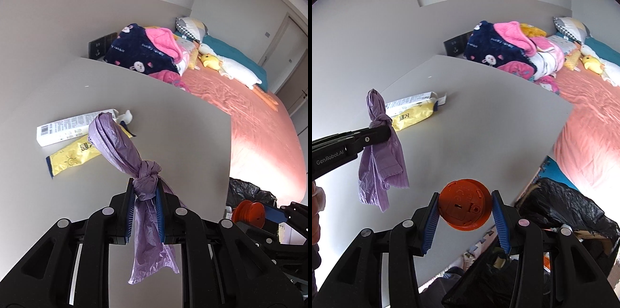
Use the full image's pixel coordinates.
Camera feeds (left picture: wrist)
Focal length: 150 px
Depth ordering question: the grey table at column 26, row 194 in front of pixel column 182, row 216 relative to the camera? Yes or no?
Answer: No
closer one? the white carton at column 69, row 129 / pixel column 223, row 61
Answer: white carton at column 69, row 129
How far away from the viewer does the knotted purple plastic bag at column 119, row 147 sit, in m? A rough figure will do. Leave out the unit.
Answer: 0.10
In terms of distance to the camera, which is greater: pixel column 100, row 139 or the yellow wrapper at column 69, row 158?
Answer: yellow wrapper at column 69, row 158
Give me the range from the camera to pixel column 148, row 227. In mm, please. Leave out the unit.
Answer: 101
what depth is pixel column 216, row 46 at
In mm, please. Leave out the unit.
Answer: 1219
